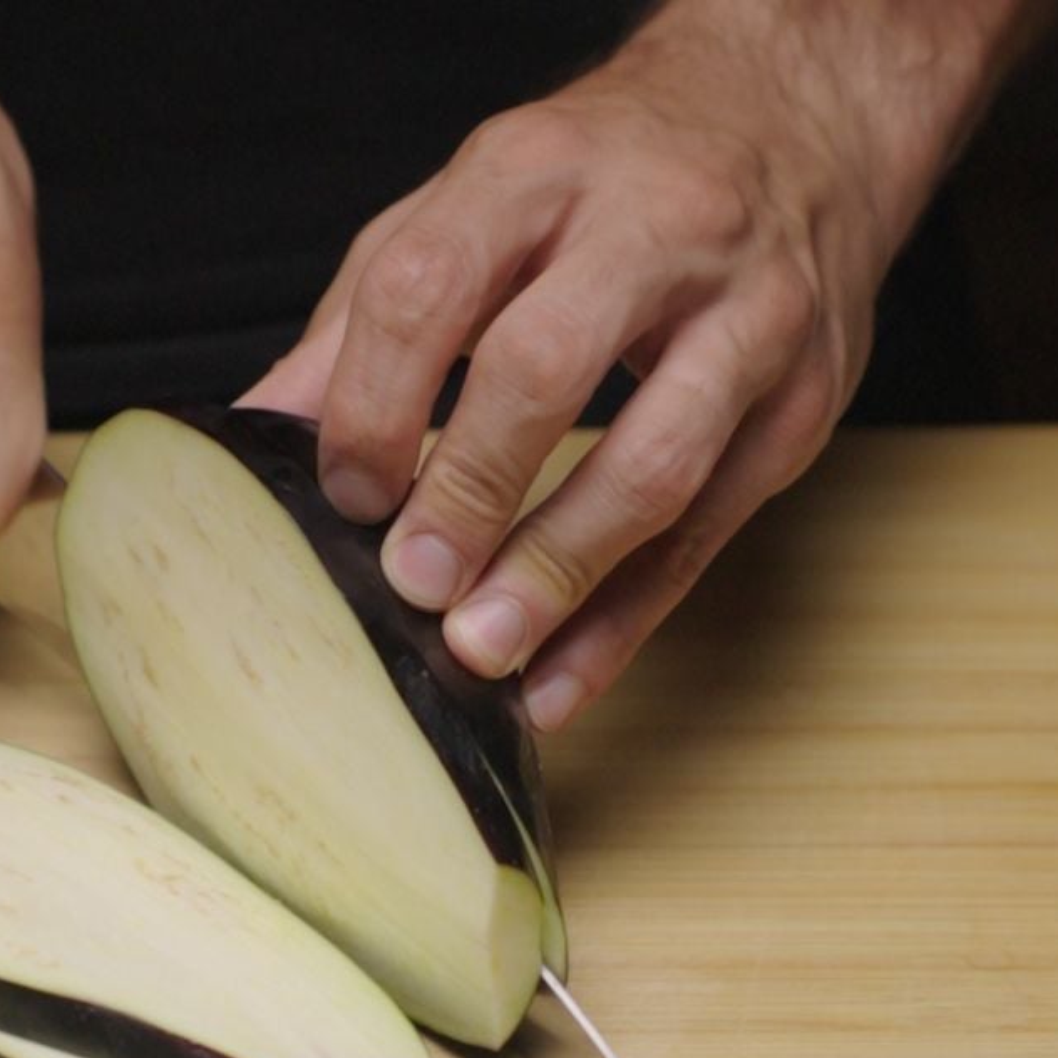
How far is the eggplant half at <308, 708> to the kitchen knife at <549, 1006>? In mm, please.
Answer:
Roughly 82 millimeters.
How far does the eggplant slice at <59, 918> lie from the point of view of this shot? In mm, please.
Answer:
Approximately 727 millimeters.
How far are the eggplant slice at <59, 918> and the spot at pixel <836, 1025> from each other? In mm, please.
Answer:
Estimated: 168 millimeters.
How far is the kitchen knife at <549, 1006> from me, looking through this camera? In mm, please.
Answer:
It's 741 millimeters away.
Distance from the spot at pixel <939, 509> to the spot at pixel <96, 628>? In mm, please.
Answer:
Approximately 236 millimeters.
